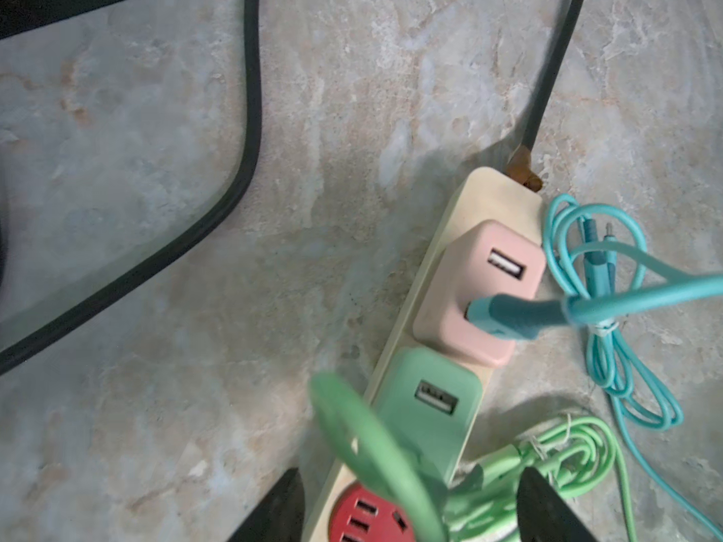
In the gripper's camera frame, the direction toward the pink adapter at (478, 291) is up.
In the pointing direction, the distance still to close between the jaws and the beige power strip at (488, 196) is 10.5cm.
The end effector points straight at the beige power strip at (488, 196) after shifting 3.8cm right and 4.9cm up.
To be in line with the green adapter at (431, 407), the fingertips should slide 0.7cm right.
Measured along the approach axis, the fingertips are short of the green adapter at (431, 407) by 2.9cm.
